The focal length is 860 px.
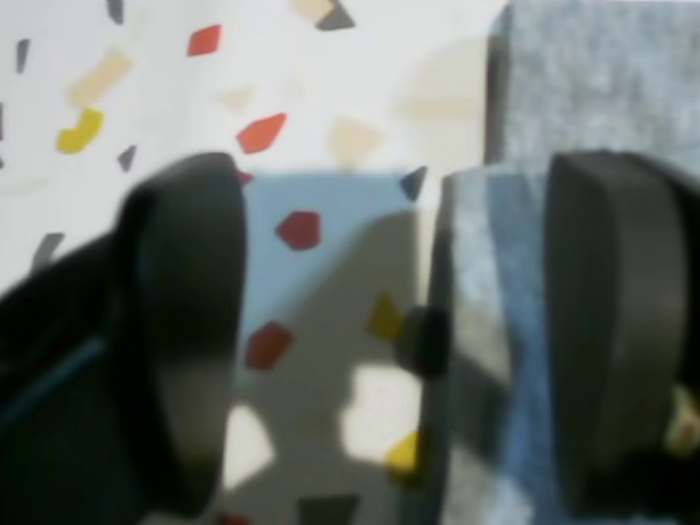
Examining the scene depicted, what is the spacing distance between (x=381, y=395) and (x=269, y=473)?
0.027 m

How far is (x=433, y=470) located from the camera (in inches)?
6.15

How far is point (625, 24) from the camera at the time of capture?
0.165 metres

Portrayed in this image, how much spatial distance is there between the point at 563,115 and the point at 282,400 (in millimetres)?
78

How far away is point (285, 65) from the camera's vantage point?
0.188 meters

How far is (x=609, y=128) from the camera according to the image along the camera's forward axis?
16.2 centimetres

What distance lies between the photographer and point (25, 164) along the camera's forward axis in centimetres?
20.0

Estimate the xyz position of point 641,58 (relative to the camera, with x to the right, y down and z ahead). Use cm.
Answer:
(5.7, -4.0, 16.3)

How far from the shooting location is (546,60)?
0.546ft

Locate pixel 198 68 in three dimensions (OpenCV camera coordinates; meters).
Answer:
(-0.033, -0.043, 0.194)

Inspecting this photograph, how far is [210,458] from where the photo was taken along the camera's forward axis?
0.326 feet

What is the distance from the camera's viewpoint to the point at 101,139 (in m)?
0.196

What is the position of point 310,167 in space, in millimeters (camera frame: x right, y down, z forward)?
(-8, -20, 181)

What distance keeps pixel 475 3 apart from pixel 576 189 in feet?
0.310

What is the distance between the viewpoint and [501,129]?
0.168 meters

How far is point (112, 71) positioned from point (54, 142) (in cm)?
2.1

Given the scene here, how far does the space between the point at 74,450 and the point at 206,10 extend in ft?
0.455
